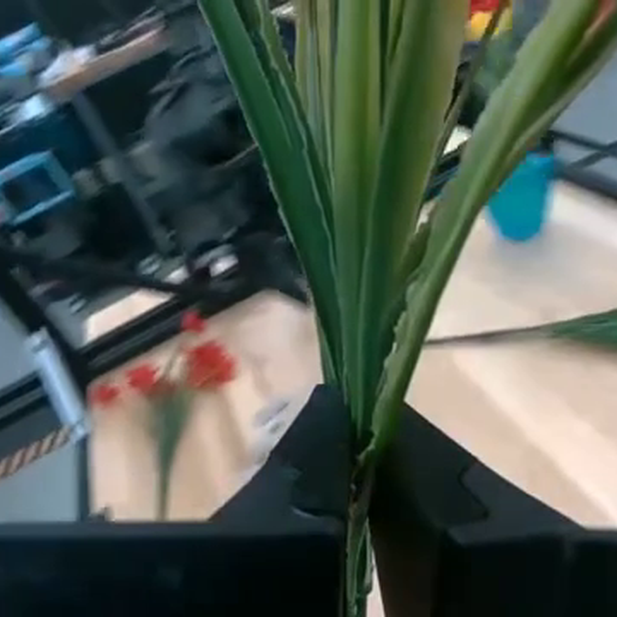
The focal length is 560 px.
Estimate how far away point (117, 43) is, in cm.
266.0
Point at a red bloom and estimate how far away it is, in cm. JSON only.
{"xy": [209, 362], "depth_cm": 71.1}
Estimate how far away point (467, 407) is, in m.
0.542
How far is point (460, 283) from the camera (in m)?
0.683
